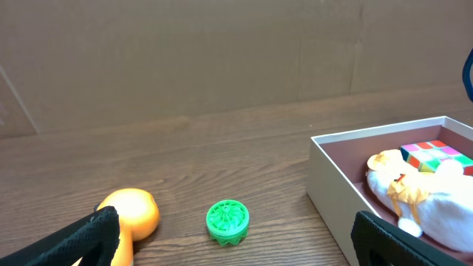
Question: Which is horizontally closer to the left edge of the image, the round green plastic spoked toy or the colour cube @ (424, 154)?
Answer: the round green plastic spoked toy

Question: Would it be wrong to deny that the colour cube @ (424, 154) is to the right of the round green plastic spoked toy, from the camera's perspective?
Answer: yes

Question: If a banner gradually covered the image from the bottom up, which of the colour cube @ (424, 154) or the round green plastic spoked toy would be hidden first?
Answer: the round green plastic spoked toy

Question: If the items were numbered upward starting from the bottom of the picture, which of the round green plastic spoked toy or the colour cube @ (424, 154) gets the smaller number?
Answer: the round green plastic spoked toy

